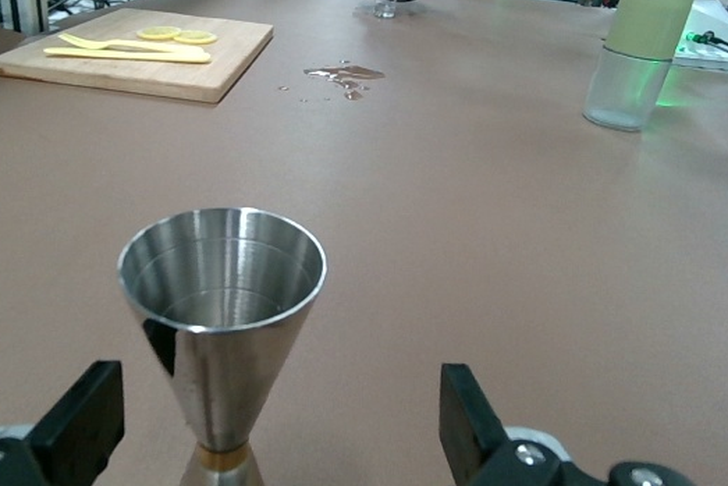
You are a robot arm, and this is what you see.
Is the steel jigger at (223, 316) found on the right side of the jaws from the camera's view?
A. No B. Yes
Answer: A.
